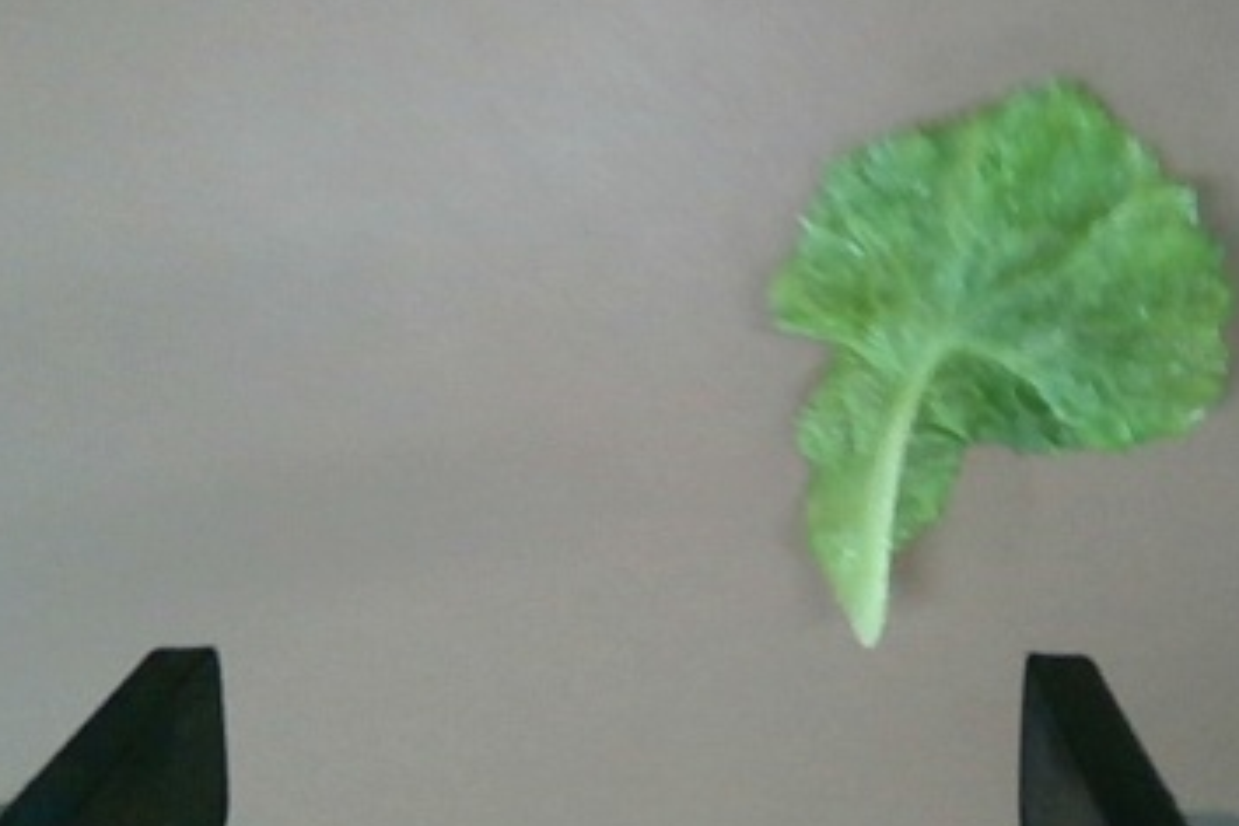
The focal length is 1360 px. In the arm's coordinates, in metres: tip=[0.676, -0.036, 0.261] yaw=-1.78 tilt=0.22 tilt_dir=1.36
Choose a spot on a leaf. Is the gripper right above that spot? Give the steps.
Leaf: at (1002, 271)
Where the gripper would land: (855, 350)
Gap right in the image ≈ 0.044 m
Gap up in the image ≈ 0.025 m
Image right, in the arm's axes = (cos(yaw), sin(yaw)) = (cos(-1.78), sin(-1.78)) = (-0.208, -0.978)
Image up, in the arm's axes = (-sin(yaw), cos(yaw)) = (0.978, -0.208)
Move = gap right × image right + gap up × image up = 0.044 × (-0.208, -0.978) + 0.025 × (0.978, -0.208) = (0.015, -0.048) m
Target = tip + move = (0.676, -0.036) + (0.015, -0.048) = (0.691, -0.084) m
Length of the move = √(0.015² + (-0.048)²) = 0.050 m
Lined up (within 0.02 m)? 0.050 ≥ 0.02, so no
